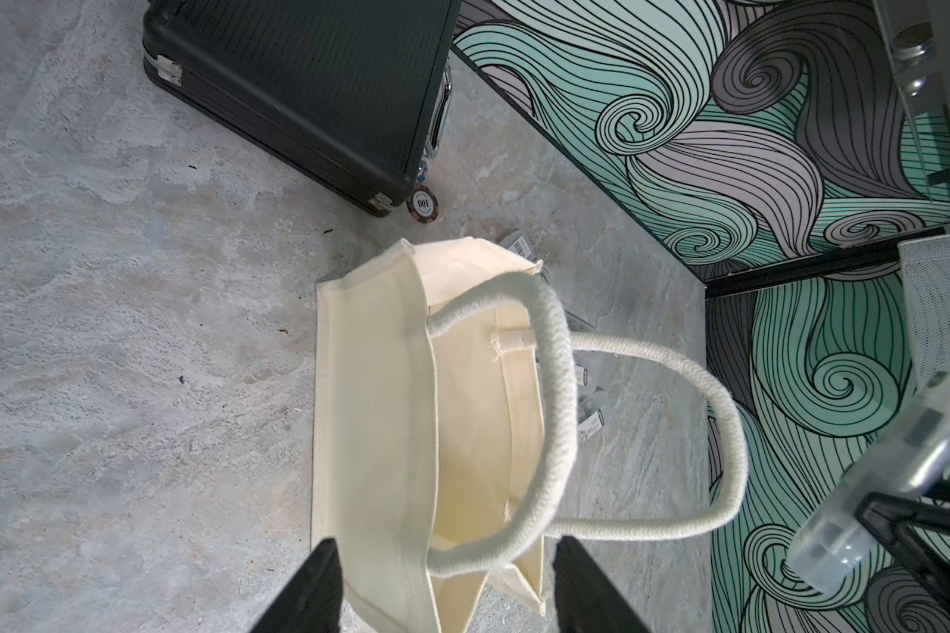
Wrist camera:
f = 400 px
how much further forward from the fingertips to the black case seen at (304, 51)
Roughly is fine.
Roughly 319 millimetres.
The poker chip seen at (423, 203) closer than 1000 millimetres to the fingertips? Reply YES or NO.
YES.
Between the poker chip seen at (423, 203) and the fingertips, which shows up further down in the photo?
The fingertips.
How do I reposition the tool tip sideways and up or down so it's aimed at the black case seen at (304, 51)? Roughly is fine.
116 millimetres to the left; 125 millimetres up.
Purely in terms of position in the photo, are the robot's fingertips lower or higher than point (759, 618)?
Higher.
